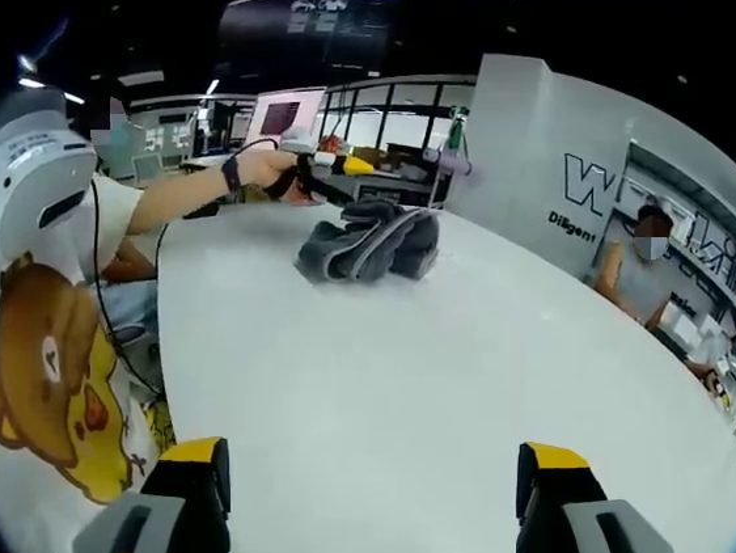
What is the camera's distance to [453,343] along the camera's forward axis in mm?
330

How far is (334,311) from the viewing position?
1.132ft

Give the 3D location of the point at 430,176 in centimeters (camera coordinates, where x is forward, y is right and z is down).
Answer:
(262.5, 61.7, -103.0)

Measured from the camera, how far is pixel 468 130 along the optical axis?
98.36 inches

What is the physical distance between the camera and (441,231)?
2.889ft

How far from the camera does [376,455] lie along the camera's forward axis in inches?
6.91

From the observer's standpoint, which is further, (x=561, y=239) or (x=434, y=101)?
(x=434, y=101)

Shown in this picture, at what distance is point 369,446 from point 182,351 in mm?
200

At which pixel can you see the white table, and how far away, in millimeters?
(386, 395), 235 millimeters

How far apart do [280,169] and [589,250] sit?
8.137 feet

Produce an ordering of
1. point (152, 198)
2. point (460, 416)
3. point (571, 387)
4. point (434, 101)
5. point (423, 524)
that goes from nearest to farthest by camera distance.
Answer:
point (423, 524) < point (460, 416) < point (571, 387) < point (152, 198) < point (434, 101)

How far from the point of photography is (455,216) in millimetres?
1253

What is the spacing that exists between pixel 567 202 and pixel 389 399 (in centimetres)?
256.3

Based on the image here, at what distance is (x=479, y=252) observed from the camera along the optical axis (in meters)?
0.759

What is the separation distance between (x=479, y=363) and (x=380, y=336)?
127 mm

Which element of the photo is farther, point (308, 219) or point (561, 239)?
point (561, 239)

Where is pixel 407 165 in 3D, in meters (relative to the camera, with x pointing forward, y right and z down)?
(2.677, 0.401, -1.155)

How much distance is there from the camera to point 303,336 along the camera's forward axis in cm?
28.8
